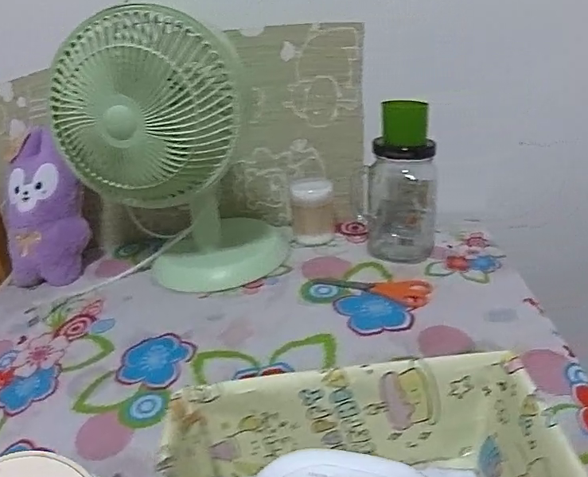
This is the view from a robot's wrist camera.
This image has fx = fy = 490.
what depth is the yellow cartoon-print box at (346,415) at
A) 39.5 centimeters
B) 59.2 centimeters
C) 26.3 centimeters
C) 26.3 centimeters
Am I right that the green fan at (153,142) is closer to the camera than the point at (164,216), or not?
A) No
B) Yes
B) Yes
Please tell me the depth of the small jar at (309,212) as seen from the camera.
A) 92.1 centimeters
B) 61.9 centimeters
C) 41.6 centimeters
B) 61.9 centimeters
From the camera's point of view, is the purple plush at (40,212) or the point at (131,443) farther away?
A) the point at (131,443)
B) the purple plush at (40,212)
B) the purple plush at (40,212)
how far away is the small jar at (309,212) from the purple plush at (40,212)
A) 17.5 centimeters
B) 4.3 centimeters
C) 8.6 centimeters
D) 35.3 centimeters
D) 35.3 centimeters
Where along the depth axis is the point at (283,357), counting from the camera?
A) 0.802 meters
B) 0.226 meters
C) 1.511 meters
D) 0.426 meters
D) 0.426 meters
